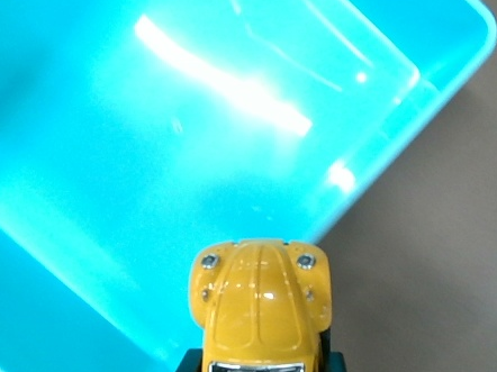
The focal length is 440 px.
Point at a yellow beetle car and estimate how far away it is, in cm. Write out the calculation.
Pixel: (259, 291)
Opposite edges: (202, 365), (324, 365)
Size in pixels = 324 - 202 = 122 px
Real size: about 3.9 cm
Depth = focal length * real size / size in pixels = 440 * 3.9 / 122 = 14.1 cm
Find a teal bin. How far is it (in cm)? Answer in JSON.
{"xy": [138, 109], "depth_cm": 32.2}
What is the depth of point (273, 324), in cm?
13.6
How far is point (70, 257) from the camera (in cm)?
33.9
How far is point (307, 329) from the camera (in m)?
0.138
